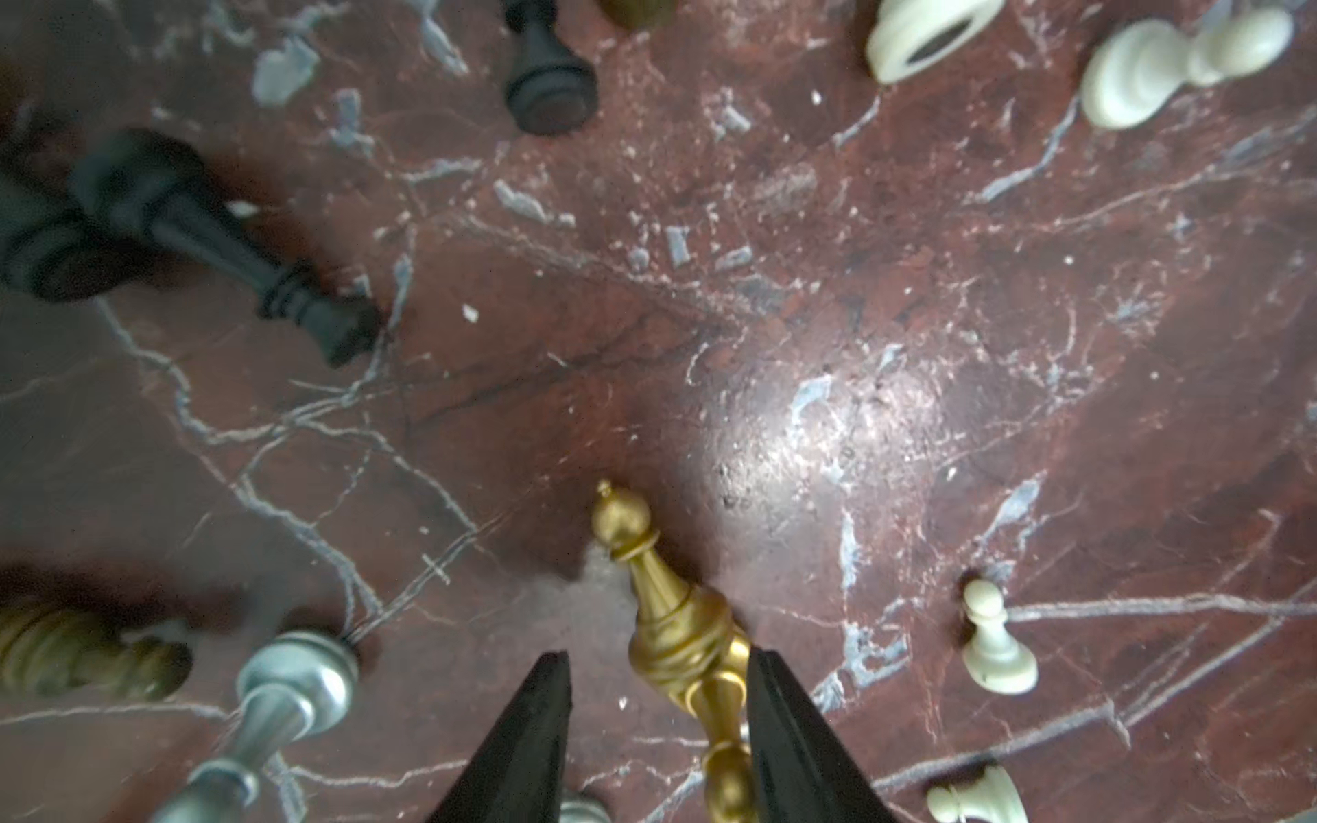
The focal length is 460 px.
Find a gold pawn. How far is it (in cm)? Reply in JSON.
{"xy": [688, 641], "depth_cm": 10.1}
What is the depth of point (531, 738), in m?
0.070
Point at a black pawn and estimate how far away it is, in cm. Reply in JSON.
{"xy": [551, 92], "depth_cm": 7.3}
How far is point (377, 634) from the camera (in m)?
0.115
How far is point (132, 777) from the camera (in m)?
0.122
